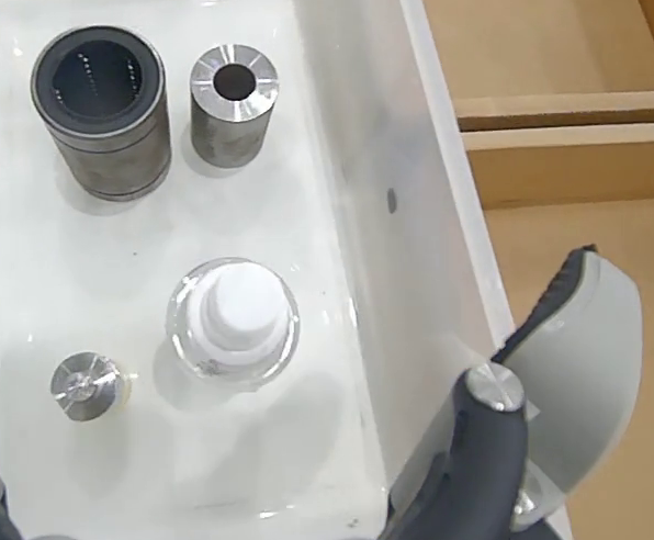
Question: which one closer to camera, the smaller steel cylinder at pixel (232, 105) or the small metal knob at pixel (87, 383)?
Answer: the small metal knob

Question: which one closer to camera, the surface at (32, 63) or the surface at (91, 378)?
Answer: the surface at (91, 378)

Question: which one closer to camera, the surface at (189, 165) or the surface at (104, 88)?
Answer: the surface at (104, 88)

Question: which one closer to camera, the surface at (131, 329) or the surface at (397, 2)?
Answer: the surface at (397, 2)

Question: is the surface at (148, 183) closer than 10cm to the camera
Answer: no

